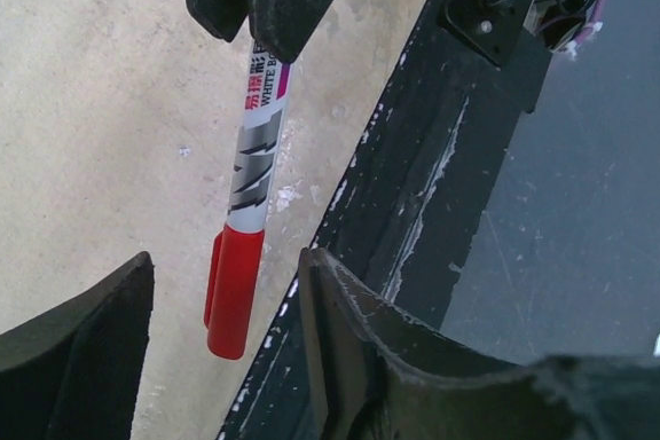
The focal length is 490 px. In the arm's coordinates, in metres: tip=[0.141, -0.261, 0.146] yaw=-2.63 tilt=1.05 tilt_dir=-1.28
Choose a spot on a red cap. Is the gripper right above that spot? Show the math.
Red cap: pixel (235, 292)
Going straight down, the gripper lands at: (234, 257)
Offset right in the picture ≈ -0.006 m
Offset up in the picture ≈ -0.008 m
Picture right, in the arm's axes = (cos(yaw), sin(yaw)) = (cos(-2.63), sin(-2.63)) = (-0.872, -0.490)
Picture up, in the arm's axes = (-sin(yaw), cos(yaw)) = (0.490, -0.872)
Move = offset right × picture right + offset up × picture up = -0.006 × (-0.872, -0.490) + (-0.008) × (0.490, -0.872) = (0.001, 0.010) m
New position = tip + move = (0.141, -0.261) + (0.001, 0.010) = (0.142, -0.251) m
Distance to move = √(0.001² + 0.010²) = 0.010 m
Lined up (within 0.02 m)? 0.010 < 0.02, so yes
